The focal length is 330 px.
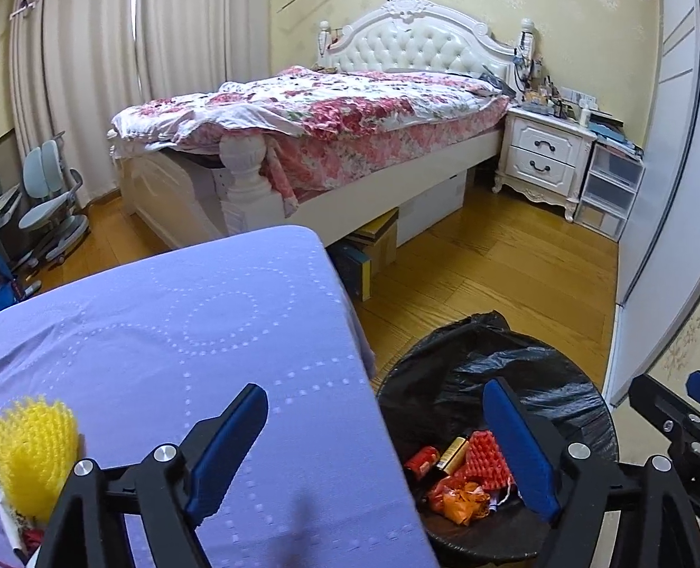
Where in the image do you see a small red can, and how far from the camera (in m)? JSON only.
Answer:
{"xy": [421, 461], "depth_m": 0.295}

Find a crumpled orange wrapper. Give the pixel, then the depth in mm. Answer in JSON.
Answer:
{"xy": [457, 498], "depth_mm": 259}

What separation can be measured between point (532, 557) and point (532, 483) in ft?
0.685

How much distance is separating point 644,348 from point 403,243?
100.5cm

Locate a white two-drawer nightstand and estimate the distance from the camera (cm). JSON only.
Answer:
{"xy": [544, 155], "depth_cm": 146.7}

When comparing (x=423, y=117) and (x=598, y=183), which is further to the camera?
(x=598, y=183)

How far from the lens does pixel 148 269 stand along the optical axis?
0.890ft

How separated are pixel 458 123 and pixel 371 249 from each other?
26.85 inches

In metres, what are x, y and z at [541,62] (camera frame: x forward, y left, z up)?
(1.465, -1.205, 1.481)

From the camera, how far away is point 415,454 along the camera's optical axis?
309 millimetres

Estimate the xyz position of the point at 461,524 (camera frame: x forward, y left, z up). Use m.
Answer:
(0.227, -0.100, -0.224)

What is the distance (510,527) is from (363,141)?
2.865 ft

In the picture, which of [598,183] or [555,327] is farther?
[598,183]

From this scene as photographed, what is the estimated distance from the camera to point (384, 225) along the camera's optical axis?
1072 mm

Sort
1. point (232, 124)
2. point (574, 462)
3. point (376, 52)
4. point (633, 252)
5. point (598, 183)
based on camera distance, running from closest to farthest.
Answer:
1. point (574, 462)
2. point (232, 124)
3. point (633, 252)
4. point (598, 183)
5. point (376, 52)

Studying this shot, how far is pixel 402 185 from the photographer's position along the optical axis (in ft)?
3.540

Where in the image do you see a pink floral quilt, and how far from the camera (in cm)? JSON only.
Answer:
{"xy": [328, 115], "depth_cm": 68.9}

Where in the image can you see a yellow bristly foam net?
[35,453]

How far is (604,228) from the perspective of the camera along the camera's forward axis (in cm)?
143.2

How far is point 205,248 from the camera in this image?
11.31 inches

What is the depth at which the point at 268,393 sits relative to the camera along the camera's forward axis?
6.55 inches

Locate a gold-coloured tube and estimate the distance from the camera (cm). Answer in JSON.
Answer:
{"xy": [452, 454], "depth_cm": 31.3}

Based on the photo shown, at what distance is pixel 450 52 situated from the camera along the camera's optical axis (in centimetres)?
177.6
